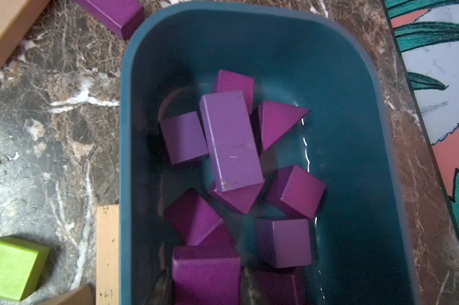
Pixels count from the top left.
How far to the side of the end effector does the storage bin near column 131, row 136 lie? left by 1.4 in
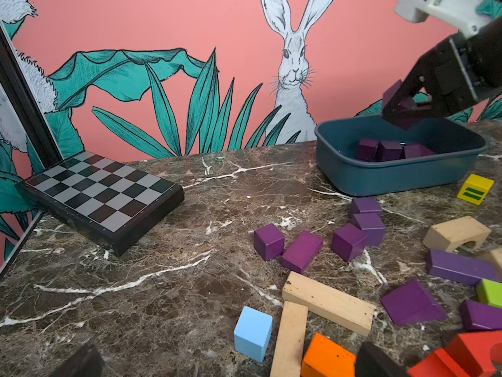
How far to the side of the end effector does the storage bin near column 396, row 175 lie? right by 10.1 in
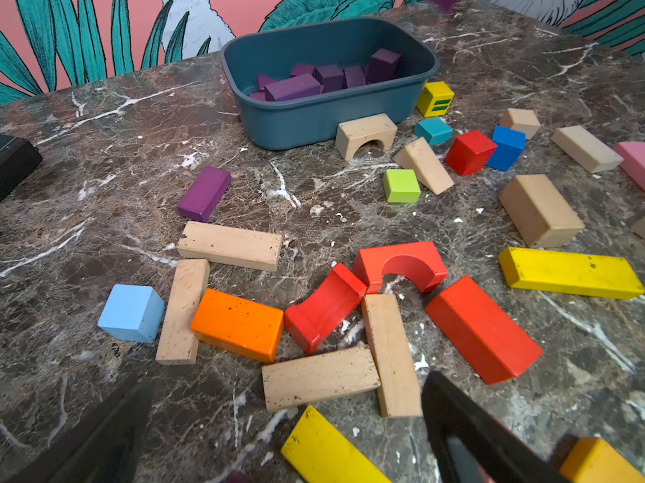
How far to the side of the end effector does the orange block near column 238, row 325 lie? left by 1.2 in
